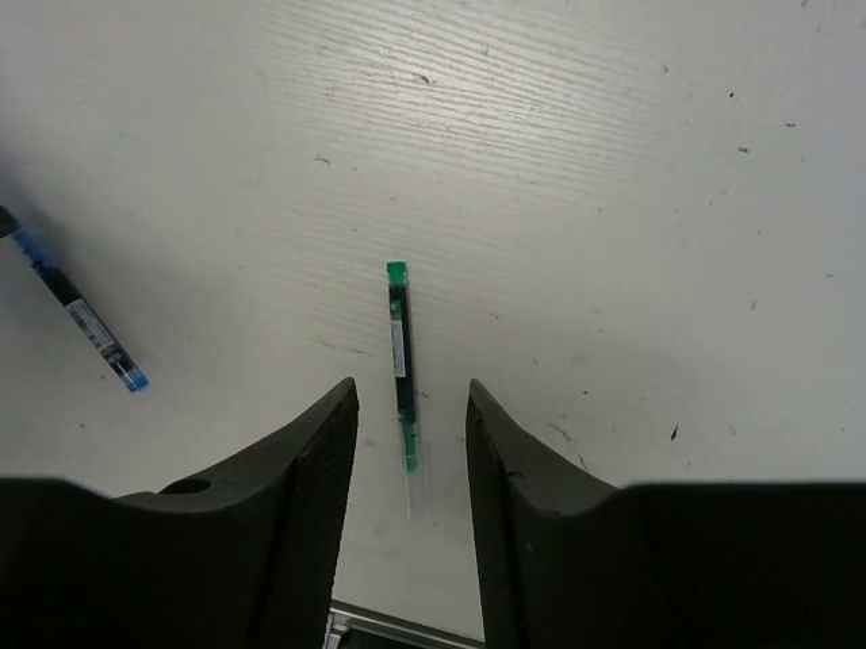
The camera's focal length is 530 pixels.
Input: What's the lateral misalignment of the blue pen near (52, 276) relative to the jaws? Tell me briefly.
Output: From here, 19.9 centimetres left.
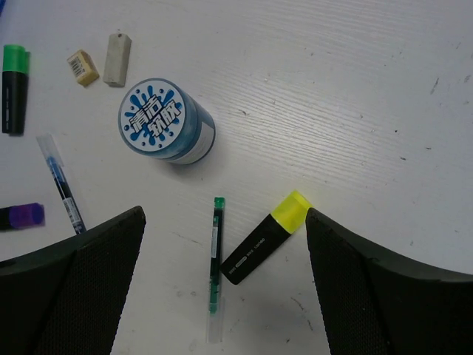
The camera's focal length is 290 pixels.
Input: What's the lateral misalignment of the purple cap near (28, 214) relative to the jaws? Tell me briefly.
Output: From here, 22.9 centimetres left.
